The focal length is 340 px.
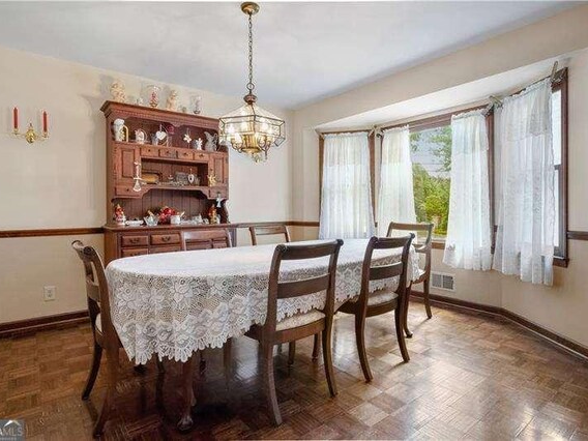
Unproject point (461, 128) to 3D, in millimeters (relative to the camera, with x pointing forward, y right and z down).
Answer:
(3665, 1767, -969)

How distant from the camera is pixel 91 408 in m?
1.89

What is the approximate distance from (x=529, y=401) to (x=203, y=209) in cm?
342

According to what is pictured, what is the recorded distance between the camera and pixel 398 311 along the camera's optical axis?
2.51 metres

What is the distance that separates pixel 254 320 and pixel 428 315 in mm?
2322

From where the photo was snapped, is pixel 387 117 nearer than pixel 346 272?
No

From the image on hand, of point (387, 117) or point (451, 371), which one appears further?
point (387, 117)

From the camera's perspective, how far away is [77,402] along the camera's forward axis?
1.96 meters

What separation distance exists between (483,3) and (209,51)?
2.19 m

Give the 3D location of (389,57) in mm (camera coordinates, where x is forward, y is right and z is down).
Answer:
(3278, 907, -1545)

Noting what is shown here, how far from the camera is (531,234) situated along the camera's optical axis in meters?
2.89

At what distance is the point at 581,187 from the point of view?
259cm

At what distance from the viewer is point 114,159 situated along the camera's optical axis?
10.7 ft

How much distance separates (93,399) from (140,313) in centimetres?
81

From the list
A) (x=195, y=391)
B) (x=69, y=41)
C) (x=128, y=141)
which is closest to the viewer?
(x=195, y=391)

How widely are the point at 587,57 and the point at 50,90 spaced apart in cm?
443

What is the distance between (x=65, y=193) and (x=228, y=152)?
1743mm

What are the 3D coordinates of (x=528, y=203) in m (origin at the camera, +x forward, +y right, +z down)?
(2.91, 1.96, -0.14)

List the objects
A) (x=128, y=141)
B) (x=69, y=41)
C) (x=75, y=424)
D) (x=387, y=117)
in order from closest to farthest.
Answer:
(x=75, y=424) < (x=69, y=41) < (x=128, y=141) < (x=387, y=117)

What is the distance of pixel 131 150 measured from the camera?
3364mm

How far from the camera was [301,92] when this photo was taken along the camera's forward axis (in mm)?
4243

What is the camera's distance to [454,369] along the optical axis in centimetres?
239

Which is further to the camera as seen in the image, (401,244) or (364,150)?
(364,150)
